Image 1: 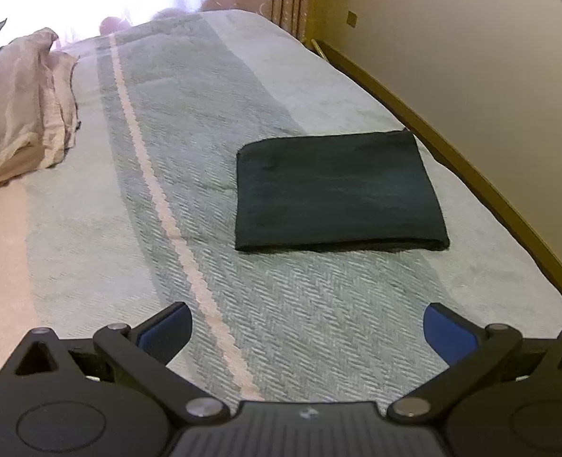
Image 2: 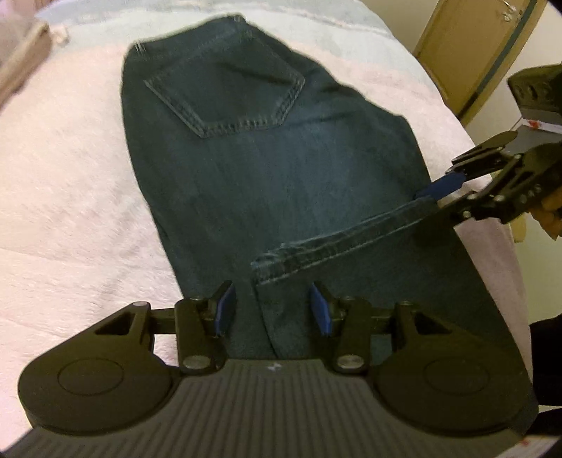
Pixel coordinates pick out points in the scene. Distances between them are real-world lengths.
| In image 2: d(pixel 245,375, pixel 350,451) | 33 mm |
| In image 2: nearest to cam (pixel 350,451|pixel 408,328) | pixel 350,451 |
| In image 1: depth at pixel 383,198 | 572 mm |
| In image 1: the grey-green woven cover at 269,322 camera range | 468 mm |
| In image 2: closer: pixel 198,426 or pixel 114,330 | pixel 198,426 |
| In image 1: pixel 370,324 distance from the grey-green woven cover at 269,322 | 138 mm |
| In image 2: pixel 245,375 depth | 61 mm |
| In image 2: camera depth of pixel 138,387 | 51 mm |
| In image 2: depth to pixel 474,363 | 52 mm |
